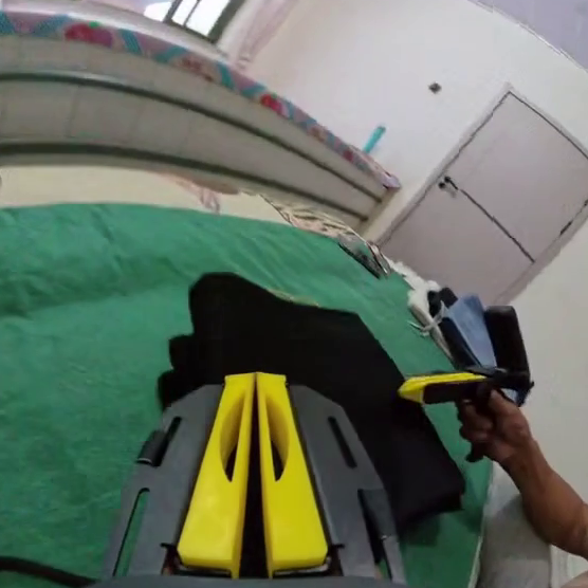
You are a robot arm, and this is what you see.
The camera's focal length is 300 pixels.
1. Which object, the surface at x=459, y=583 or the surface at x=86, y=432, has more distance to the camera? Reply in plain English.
My answer is the surface at x=459, y=583.
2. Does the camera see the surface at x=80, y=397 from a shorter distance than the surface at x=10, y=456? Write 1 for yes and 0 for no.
0
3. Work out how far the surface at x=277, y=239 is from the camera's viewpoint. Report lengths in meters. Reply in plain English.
Looks like 0.634 m.
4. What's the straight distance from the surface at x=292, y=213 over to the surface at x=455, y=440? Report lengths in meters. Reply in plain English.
Best guess: 0.749 m.
